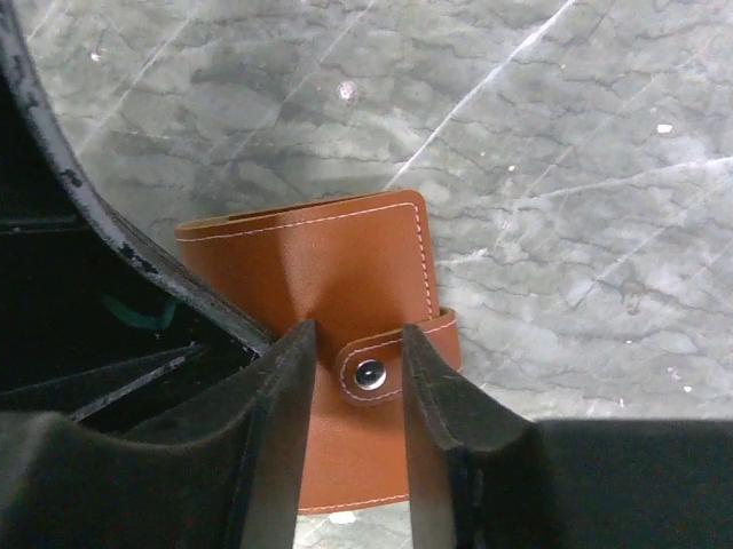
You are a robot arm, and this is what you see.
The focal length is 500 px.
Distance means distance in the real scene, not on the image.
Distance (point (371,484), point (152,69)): 148 millimetres
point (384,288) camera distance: 148 millimetres
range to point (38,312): 87 millimetres
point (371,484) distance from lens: 165 millimetres
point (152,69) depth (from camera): 148 millimetres
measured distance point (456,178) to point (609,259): 59 millimetres
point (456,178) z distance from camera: 157 millimetres
